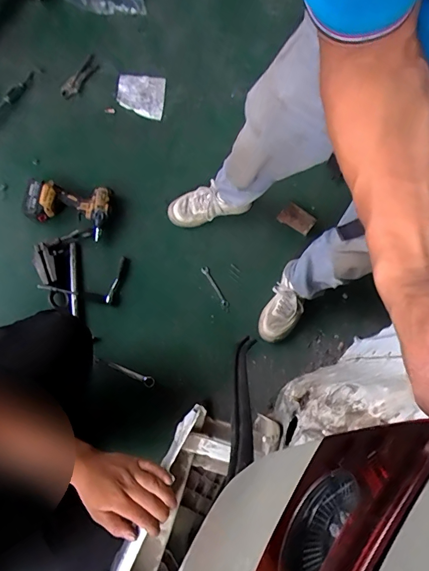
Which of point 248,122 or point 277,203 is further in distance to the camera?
point 277,203

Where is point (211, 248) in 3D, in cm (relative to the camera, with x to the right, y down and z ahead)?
(-0.8, -11.2, 120.1)

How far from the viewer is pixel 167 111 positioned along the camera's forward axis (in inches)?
49.83

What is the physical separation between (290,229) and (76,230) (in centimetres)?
66.7

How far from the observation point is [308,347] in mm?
1189

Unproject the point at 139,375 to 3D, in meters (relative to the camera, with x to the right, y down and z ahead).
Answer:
(-0.215, 0.259, 1.129)

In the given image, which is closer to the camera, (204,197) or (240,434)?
(240,434)

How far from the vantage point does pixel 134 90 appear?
4.090ft

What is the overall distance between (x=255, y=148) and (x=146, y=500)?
0.616 meters

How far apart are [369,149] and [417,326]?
0.153 m

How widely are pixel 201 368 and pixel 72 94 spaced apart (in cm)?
95.3

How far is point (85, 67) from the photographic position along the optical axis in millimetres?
1339

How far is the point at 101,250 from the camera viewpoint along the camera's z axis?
117.7cm

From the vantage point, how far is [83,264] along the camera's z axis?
117.9cm

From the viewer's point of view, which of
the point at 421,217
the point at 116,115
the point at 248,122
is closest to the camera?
the point at 421,217

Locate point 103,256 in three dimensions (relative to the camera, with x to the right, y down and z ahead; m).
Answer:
(-0.333, -0.087, 1.169)

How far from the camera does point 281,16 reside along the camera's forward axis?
4.721 feet

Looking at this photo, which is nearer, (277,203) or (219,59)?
(277,203)

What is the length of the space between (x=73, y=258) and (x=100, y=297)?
14.3 centimetres

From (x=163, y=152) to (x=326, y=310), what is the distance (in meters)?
0.722

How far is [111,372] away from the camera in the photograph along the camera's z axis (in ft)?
3.679

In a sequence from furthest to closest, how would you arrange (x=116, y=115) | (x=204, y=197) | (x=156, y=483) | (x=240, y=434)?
(x=116, y=115) → (x=204, y=197) → (x=156, y=483) → (x=240, y=434)

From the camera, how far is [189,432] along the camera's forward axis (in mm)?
621
